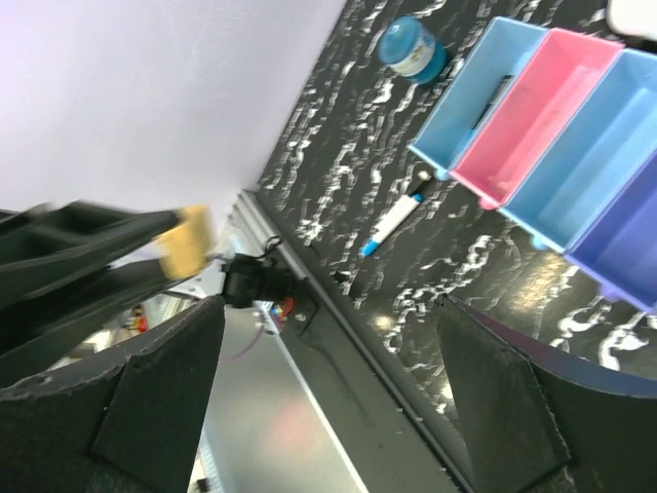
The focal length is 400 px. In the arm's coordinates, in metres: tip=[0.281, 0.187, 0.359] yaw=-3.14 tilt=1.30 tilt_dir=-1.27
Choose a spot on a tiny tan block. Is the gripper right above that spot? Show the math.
Tiny tan block: pixel (186, 245)
Where the gripper would land: (595, 345)
Offset right in the image ≈ -0.048 m
Offset up in the image ≈ 0.026 m
Image right, in the arm's axes = (cos(yaw), sin(yaw)) = (cos(-3.14), sin(-3.14)) = (-1.000, -0.002)
Image up, in the arm's axes = (-sin(yaw), cos(yaw)) = (0.002, -1.000)
Move = offset right × image right + offset up × image up = -0.048 × (-1.000, -0.002) + 0.026 × (0.002, -1.000) = (0.048, -0.026) m
New position = tip + move = (0.281, 0.187) + (0.048, -0.026) = (0.329, 0.161) m
Distance to move = √(0.048² + (-0.026)²) = 0.055 m
Lined up (within 0.02 m)? 0.055 ≥ 0.02, so no
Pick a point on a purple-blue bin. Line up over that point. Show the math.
Purple-blue bin: pixel (614, 252)
Where the gripper would land: (595, 345)
Offset right in the image ≈ 0.032 m
Offset up in the image ≈ 0.084 m
Image right, in the arm's axes = (cos(yaw), sin(yaw)) = (cos(-3.14), sin(-3.14)) = (-1.000, -0.002)
Image up, in the arm's axes = (-sin(yaw), cos(yaw)) = (0.002, -1.000)
Move = offset right × image right + offset up × image up = 0.032 × (-1.000, -0.002) + 0.084 × (0.002, -1.000) = (-0.032, -0.084) m
New position = tip + move = (0.281, 0.187) + (-0.032, -0.084) = (0.249, 0.103) m
Distance to move = √((-0.032)² + (-0.084)²) = 0.090 m
Lined up before the move (within 0.02 m)? 0.090 ≥ 0.02, so no
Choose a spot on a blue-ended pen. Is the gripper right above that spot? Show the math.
Blue-ended pen: pixel (407, 204)
Where the gripper would land: (595, 345)
Offset right in the image ≈ -0.197 m
Offset up in the image ≈ 0.205 m
Image right, in the arm's axes = (cos(yaw), sin(yaw)) = (cos(-3.14), sin(-3.14)) = (-1.000, -0.002)
Image up, in the arm's axes = (-sin(yaw), cos(yaw)) = (0.002, -1.000)
Move = offset right × image right + offset up × image up = -0.197 × (-1.000, -0.002) + 0.205 × (0.002, -1.000) = (0.197, -0.205) m
New position = tip + move = (0.281, 0.187) + (0.197, -0.205) = (0.478, -0.018) m
Distance to move = √(0.197² + (-0.205)²) = 0.284 m
Lined up (within 0.02 m)? 0.284 ≥ 0.02, so no
